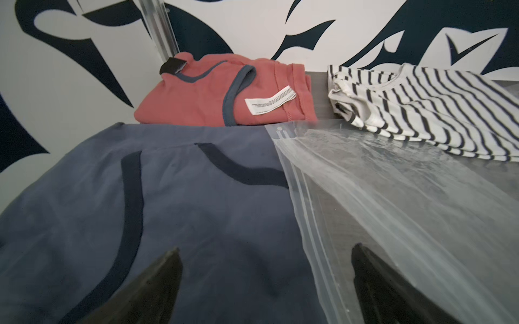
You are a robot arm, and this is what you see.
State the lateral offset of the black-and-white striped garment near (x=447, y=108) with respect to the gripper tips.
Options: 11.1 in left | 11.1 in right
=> 11.1 in right
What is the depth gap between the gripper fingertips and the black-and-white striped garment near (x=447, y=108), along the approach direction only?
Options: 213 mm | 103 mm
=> 213 mm
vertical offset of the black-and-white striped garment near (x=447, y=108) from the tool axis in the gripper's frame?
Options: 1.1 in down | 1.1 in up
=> 1.1 in up
